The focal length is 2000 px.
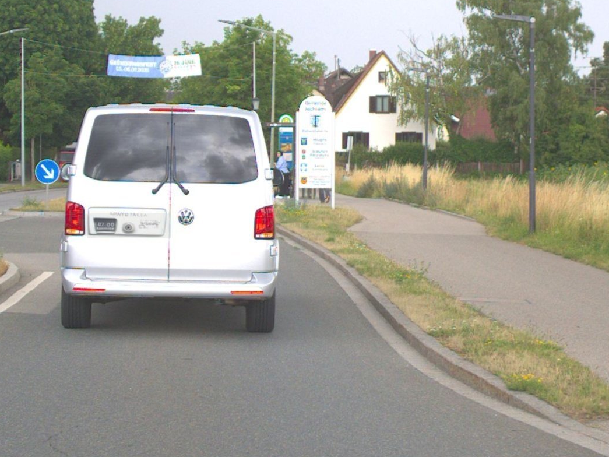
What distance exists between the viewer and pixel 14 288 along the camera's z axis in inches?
823

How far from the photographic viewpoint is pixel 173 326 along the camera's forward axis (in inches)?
699

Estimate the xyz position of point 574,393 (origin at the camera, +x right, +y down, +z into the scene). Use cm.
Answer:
(170, 103, 1266)

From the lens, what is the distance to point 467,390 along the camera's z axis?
13.6m

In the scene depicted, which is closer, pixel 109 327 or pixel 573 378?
pixel 573 378

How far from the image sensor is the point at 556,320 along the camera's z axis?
18673mm

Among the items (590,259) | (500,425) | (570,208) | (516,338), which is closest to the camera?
(500,425)

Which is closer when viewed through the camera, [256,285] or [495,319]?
[256,285]

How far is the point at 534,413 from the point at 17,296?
9483mm

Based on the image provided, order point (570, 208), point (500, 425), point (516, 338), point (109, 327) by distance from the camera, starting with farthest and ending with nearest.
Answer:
point (570, 208)
point (109, 327)
point (516, 338)
point (500, 425)

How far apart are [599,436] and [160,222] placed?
19.2 ft

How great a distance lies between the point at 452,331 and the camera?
16.4m

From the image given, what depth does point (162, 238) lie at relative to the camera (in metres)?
16.3

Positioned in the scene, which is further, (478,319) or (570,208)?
(570,208)

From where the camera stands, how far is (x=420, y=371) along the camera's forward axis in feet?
48.4

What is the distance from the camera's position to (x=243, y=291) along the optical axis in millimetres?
16280

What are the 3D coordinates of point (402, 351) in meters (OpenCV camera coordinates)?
(0.78, 0.98, 16.09)

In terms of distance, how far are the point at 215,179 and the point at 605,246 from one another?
16.6 m

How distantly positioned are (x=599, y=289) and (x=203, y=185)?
8.52m

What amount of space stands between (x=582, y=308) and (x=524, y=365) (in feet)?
21.4

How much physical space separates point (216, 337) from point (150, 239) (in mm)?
1049

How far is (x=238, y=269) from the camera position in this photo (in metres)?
16.3

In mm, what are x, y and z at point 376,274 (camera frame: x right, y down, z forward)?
(872, 555, 24355)
